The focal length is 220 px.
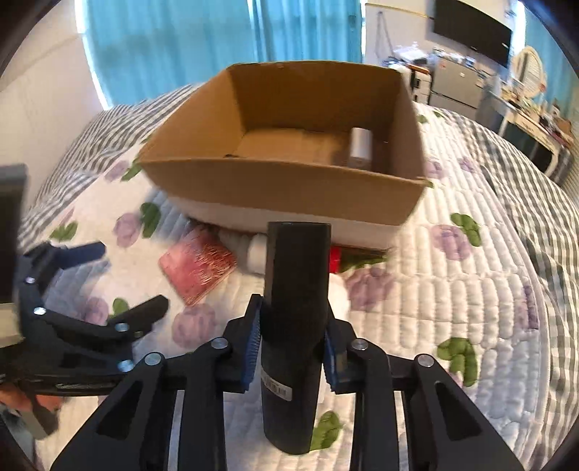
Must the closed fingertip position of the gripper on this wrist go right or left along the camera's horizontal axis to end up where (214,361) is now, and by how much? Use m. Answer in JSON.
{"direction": "left", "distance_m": 0.027}

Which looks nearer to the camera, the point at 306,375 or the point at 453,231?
the point at 306,375

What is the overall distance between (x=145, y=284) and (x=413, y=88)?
1.702 meters

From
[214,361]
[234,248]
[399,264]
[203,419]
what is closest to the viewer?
[203,419]

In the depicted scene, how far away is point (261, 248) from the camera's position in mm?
186

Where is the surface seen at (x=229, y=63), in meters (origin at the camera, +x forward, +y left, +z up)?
(1.211, 0.441, 1.334)

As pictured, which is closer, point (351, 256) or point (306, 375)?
point (306, 375)

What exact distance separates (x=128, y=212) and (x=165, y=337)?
160 millimetres

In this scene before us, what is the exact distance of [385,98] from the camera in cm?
20.6

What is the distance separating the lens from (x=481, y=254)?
15.5 cm

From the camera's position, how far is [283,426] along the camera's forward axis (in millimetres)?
84

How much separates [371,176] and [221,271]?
15.7 centimetres

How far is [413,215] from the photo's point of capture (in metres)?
0.203

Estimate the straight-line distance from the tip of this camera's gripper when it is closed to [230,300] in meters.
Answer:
0.085

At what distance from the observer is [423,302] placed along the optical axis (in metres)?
0.151

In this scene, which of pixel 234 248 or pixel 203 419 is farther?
pixel 234 248

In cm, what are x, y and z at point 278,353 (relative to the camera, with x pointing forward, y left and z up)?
(8.8, 0.5, -4.8)

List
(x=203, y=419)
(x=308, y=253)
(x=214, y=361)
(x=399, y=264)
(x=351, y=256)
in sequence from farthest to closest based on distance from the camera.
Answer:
(x=351, y=256)
(x=399, y=264)
(x=308, y=253)
(x=214, y=361)
(x=203, y=419)

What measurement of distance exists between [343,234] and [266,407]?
0.127m

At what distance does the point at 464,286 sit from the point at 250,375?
17.8 centimetres

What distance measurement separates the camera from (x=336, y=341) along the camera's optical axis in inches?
3.19

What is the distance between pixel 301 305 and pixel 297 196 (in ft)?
0.235

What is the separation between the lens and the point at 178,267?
0.202 meters

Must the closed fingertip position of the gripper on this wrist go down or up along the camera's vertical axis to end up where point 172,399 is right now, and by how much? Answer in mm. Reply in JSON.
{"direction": "down", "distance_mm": 19}

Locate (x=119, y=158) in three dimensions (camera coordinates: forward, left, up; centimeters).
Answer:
(26.1, 27.2, 13.6)

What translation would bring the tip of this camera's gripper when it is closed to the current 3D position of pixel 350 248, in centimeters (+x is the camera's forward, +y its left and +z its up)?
(5.3, -5.0, 3.2)

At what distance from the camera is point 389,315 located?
0.157 metres
